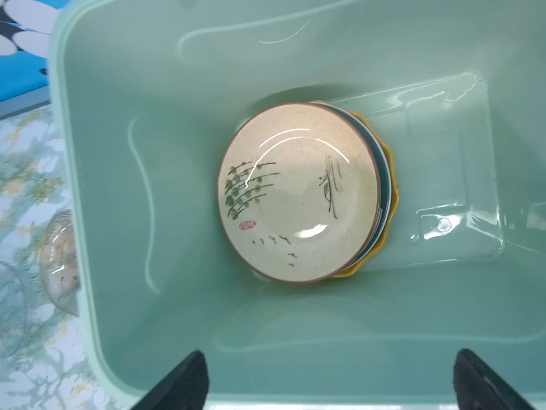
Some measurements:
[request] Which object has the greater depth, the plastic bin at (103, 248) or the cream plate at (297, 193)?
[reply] The cream plate.
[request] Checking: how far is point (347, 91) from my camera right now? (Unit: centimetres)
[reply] 30.7 cm.
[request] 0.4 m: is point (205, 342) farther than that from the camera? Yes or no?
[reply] No.
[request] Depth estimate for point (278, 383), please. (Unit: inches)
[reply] 6.2 in.
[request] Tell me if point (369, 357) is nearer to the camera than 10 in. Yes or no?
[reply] Yes.
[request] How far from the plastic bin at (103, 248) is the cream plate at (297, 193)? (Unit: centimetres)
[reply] 16.9 cm.
